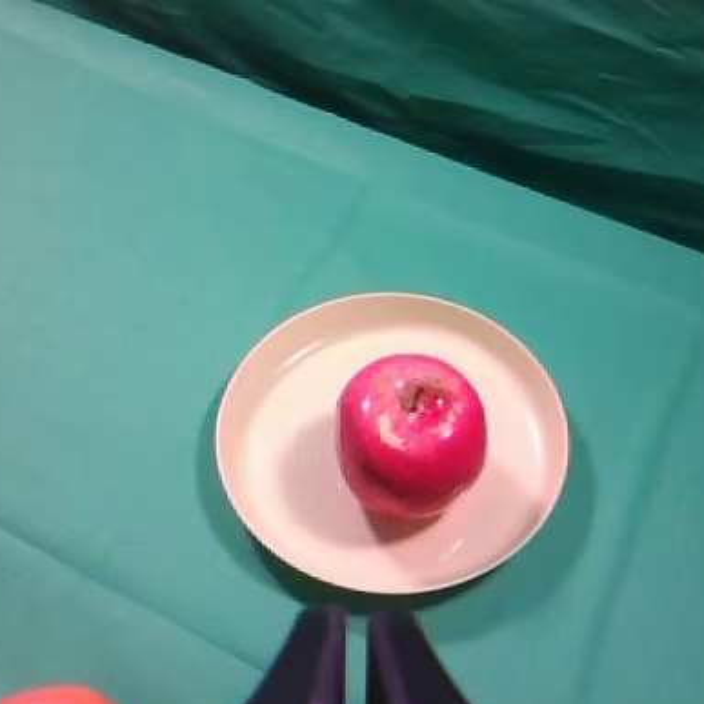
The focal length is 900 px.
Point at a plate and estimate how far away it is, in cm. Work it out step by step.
Pixel: (284, 482)
Edges: (217, 443), (568, 443)
Size in the image = 568 - 217 = 351 px
Physical size ≈ 18.4 cm
Distance from the camera = focal length · physical size / size in the image = 900 · 18.4 / 351 = 47.2 cm
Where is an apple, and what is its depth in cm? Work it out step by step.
Pixel: (413, 432)
Edges: (412, 353), (412, 517)
Size in the image = 517 - 353 = 164 px
Physical size ≈ 7.9 cm
Distance from the camera = focal length · physical size / size in the image = 900 · 7.9 / 164 = 43.4 cm
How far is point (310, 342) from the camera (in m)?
0.518
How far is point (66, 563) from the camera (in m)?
0.458
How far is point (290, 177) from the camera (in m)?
0.605
